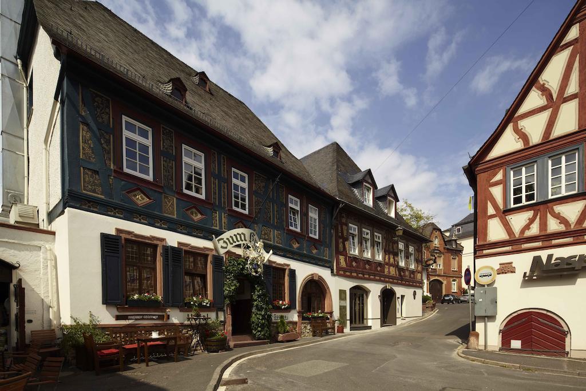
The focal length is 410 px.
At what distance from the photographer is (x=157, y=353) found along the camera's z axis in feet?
34.2

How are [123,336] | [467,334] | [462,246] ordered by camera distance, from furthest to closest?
[462,246] → [467,334] → [123,336]

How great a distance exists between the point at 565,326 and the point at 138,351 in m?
12.5

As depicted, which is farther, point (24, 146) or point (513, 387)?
point (24, 146)

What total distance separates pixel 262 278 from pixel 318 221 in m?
5.67

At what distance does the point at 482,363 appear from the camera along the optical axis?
11758 mm

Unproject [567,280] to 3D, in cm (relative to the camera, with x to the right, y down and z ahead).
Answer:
(862, 266, 1280)

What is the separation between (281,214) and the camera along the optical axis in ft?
56.5

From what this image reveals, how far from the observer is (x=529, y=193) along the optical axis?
560 inches

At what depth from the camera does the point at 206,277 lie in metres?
13.0

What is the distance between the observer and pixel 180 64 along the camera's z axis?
59.0 feet

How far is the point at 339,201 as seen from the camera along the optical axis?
20812mm

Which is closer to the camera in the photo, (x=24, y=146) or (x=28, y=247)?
(x=28, y=247)

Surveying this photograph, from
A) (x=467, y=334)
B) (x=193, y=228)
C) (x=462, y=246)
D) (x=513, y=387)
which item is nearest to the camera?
(x=513, y=387)

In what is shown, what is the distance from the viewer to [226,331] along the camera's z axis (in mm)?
13164

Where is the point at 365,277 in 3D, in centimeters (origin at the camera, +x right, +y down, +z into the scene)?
(408, 464, 2302)

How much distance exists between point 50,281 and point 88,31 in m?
7.80

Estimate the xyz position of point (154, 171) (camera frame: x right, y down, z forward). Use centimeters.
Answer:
(-396, -69, 1164)

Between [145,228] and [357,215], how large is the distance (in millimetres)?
14439

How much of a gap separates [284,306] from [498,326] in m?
7.77

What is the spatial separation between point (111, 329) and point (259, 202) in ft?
24.8

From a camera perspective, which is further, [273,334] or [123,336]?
[273,334]

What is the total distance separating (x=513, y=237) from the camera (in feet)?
47.0
